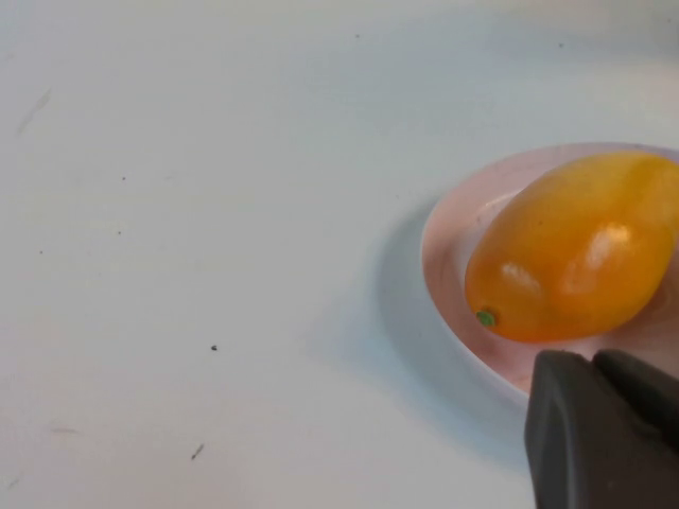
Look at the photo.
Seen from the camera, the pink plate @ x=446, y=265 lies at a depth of thirty-one centimetres.
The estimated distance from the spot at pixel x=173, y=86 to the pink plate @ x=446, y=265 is twenty-eight centimetres.
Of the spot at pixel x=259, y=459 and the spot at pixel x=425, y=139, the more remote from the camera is the spot at pixel x=425, y=139.
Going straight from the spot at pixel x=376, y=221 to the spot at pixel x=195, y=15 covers thirty-four centimetres.
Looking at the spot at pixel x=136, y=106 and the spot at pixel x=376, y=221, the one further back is the spot at pixel x=136, y=106.
